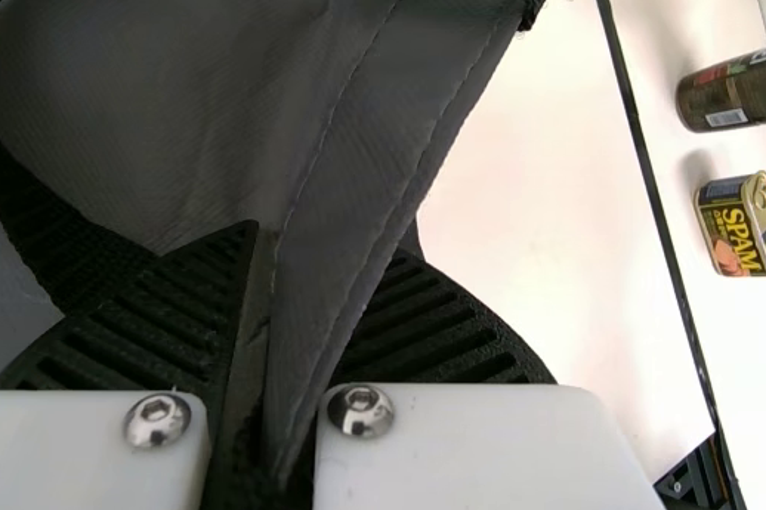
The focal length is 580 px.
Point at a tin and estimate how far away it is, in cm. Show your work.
Location: (738, 209)
Opposite edges: (728, 179), (760, 276)
Apparent size = √((760 − 728)² + (276 − 179)²) = 102 px
Physical size ≈ 9.4 cm
Distance from the camera = focal length × physical size / apparent size = 580 × 9.4 / 102 = 53.5 cm
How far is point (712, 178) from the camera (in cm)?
58.0
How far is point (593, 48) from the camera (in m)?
0.508
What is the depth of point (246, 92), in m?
0.216
